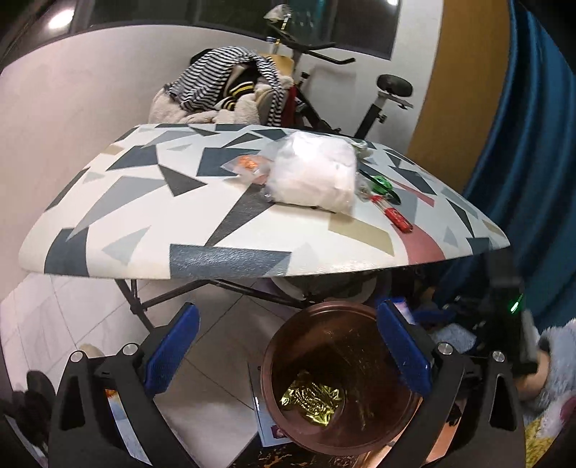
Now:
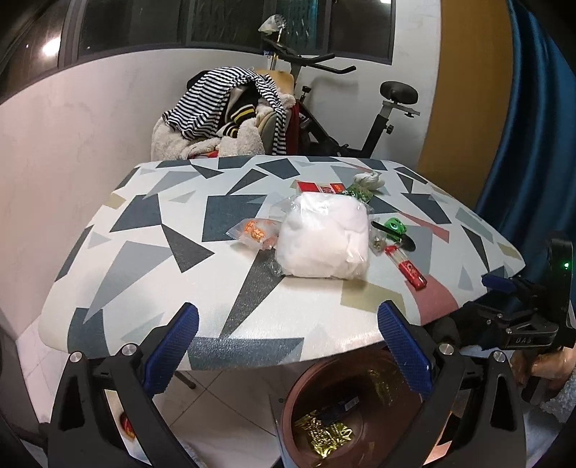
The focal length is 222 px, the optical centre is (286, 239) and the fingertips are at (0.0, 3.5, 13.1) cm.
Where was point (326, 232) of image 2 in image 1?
[316, 161]
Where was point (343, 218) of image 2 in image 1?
[333, 152]
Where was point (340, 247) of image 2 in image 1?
[328, 174]
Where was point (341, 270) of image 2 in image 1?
[329, 198]
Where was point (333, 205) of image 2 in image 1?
[325, 141]
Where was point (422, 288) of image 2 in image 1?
[408, 232]
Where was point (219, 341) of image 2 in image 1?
[204, 249]
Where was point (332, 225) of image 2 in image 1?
[322, 156]
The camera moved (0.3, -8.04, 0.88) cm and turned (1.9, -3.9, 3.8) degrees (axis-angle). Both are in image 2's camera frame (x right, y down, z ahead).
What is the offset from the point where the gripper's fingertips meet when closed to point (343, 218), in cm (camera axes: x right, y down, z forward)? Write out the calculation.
In image 1: (333, 152)
Lens distortion: too large to triangulate
Depth by eye ≈ 25.1 cm
Right of the camera ≈ 6.7 cm
Down from the camera ≈ -2.4 cm
Offset = (right, down, depth) - fingertips = (6.7, -2.4, 25.1) - (0.0, 3.5, 13.1) = (6.7, -5.9, 12.0) cm
Between the fingers? no
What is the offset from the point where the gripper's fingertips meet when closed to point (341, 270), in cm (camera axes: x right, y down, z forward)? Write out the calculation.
In image 1: (329, 198)
Lens distortion: small
Without the rotation = (329, 198) rotated by (-1.9, 3.9, -3.8) degrees = (342, 202)
Parallax in y = 202 - 270 = -68 px
Pixels from centre = 202 - 239 = -37 px
Depth = (focal length · move down - pixels from centre · move ahead) / parallax = (222 · (-8.04) - (-37) · 0.88) / (-68) = (-1784.88 - (-32.56)) / (-68) = -1752.32 / (-68) = 25.8 cm
Right of the camera ≈ 6.6 cm
Down from the camera ≈ 3.7 cm
Offset = (right, down, depth) - fingertips = (6.6, 3.7, 25.8) - (0.0, 3.5, 13.1) = (6.6, 0.2, 12.7) cm
Between the fingers? no
